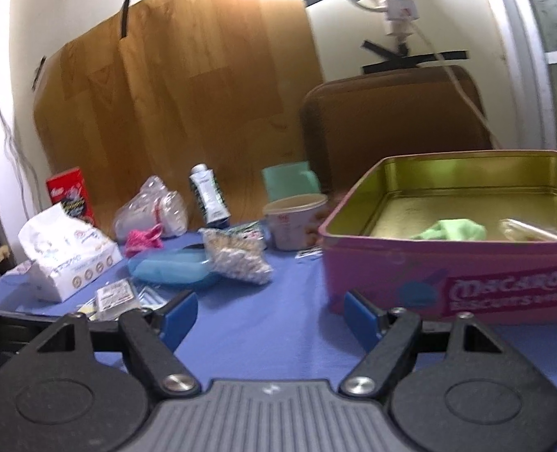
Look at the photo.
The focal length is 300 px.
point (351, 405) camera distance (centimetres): 5.1
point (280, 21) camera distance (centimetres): 49.6
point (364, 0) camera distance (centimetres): 45.7
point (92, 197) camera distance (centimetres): 69.4
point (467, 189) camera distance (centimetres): 41.2
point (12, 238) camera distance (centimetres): 65.4
